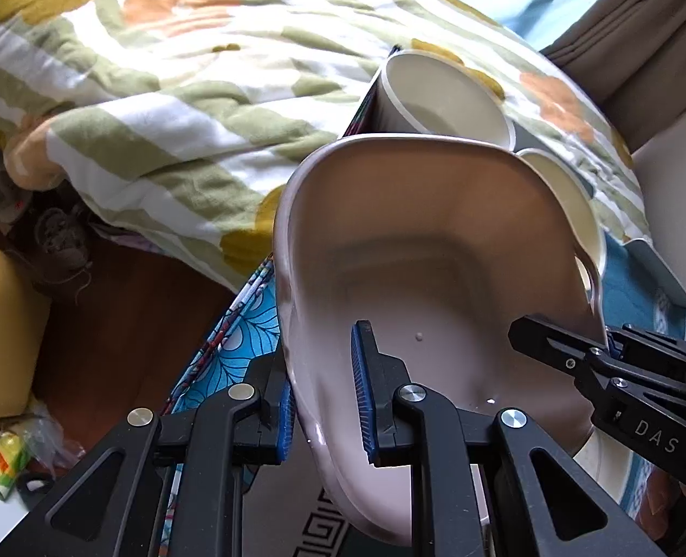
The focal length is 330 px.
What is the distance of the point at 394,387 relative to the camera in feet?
0.28

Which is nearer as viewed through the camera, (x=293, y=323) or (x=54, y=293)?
(x=293, y=323)

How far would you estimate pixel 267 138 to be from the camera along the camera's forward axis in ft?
1.39

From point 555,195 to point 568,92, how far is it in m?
1.05

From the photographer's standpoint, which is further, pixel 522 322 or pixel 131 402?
pixel 131 402

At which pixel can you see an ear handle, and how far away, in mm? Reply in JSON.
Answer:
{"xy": [595, 288], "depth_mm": 133}

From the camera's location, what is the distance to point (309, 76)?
1.556ft

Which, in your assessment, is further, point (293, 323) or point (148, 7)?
point (148, 7)

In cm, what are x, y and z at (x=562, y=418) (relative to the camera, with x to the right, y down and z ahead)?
(11.1, 7.4, 13.0)

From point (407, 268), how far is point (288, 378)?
0.325 feet

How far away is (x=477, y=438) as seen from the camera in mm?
69

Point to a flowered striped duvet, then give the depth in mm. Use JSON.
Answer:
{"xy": [165, 77], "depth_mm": 403}

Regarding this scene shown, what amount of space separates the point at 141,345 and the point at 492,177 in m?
0.93

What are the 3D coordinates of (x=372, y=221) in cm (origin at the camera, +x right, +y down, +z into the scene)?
(1.4, -2.6, 15.1)

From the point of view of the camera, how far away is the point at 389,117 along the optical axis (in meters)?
0.20

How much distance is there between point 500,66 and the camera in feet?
2.30

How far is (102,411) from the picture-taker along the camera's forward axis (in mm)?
692

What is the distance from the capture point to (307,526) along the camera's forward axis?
6.00 inches

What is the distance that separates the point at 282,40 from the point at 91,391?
1.00 metres
